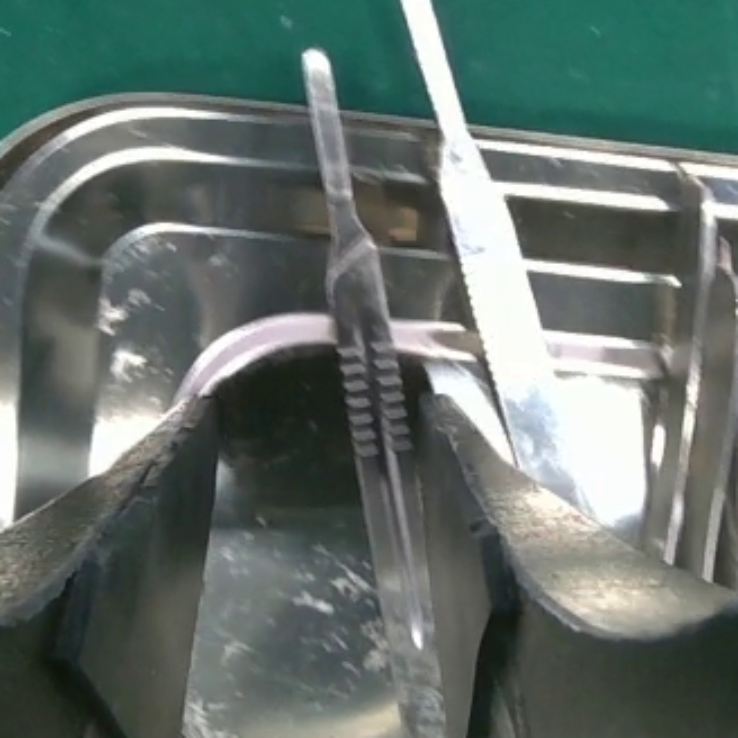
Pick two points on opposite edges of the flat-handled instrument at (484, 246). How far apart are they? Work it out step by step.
Real size: about 1.0 cm
Edges: (458, 254), (516, 238)
Size in the image = sqrt((516 - 458)^2 + (254 - 238)^2) = 60 px
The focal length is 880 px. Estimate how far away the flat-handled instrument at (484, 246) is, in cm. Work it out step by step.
Depth = focal length * real size / size in the image = 880 * 1.0 / 60 = 14.7 cm
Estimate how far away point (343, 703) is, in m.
0.164
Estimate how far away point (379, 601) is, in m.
0.161
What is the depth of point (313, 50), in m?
0.141
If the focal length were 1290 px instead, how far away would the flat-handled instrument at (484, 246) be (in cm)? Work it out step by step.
Depth = focal length * real size / size in the image = 1290 * 1.0 / 60 = 21.5 cm
